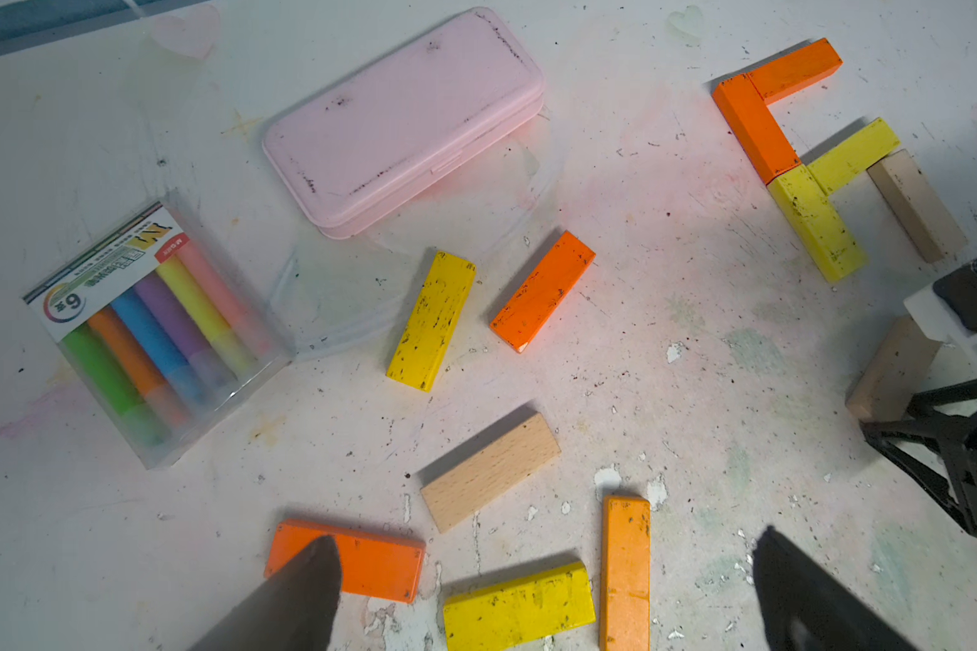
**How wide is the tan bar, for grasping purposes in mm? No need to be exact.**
Approximately 36mm.

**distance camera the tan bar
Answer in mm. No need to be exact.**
Approximately 345mm.

